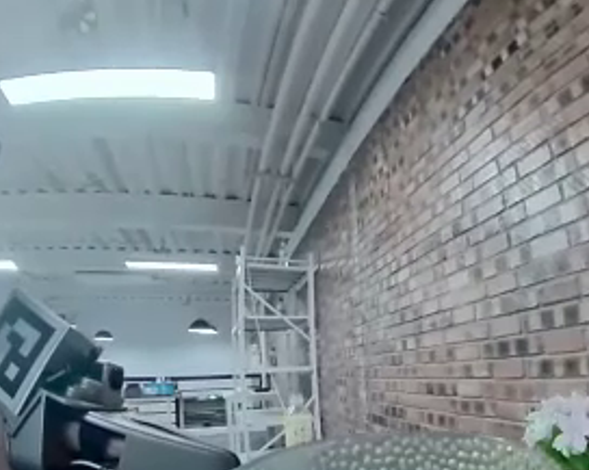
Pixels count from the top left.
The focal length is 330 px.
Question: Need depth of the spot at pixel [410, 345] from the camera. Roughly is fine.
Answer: about 121 cm

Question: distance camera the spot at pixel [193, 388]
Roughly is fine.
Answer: about 477 cm

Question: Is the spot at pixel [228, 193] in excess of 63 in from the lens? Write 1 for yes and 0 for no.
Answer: 1

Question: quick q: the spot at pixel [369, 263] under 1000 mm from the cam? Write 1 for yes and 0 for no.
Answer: 0

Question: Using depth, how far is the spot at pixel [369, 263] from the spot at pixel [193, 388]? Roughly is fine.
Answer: about 425 cm

